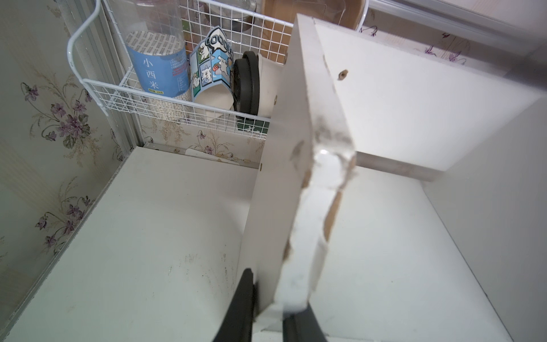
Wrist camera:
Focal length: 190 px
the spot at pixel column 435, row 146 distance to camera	182 mm
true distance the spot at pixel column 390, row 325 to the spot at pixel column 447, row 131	159 mm
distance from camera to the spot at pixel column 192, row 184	448 mm
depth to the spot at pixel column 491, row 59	373 mm
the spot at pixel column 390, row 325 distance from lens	136 mm
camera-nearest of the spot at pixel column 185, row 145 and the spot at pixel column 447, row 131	the spot at pixel column 447, row 131
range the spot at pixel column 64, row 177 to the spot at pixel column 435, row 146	559 mm
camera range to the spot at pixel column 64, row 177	348 mm
